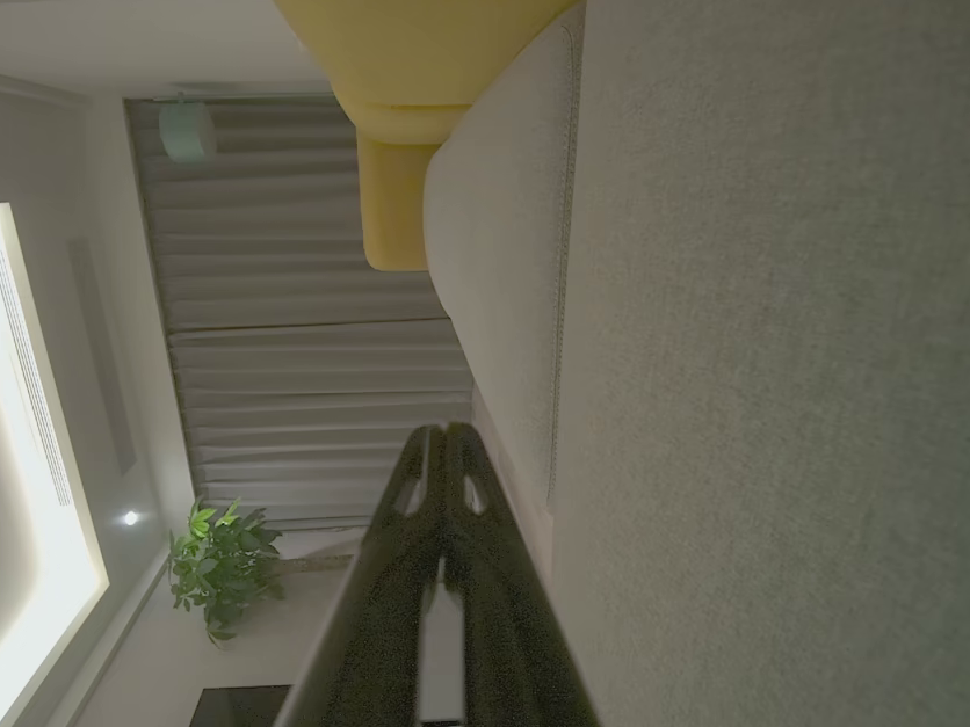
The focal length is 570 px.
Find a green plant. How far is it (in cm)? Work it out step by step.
Location: (222, 566)
Edges: (222, 508), (229, 638)
Span in pixels = sqrt((229 - 222)^2 + (638 - 508)^2) = 130 px
Real span: about 79.9 cm
Depth = focal length * real span / span in pixels = 570 * 79.9 / 130 = 350.3 cm
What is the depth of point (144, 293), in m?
3.64
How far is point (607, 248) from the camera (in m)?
0.30
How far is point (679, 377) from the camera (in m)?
0.23
